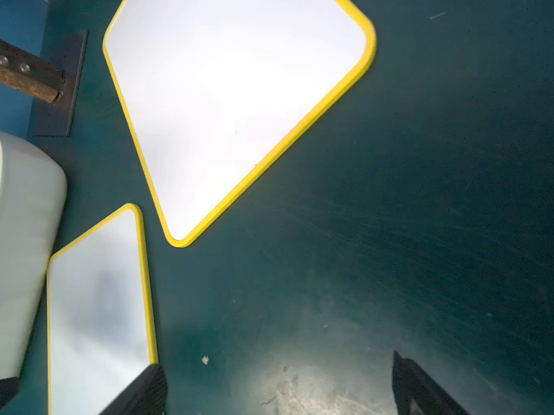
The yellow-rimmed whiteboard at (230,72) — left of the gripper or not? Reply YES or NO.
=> YES
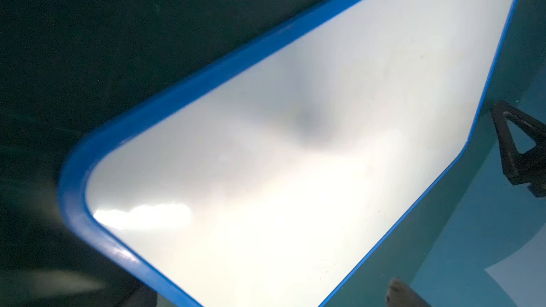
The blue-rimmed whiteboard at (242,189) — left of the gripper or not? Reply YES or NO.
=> YES
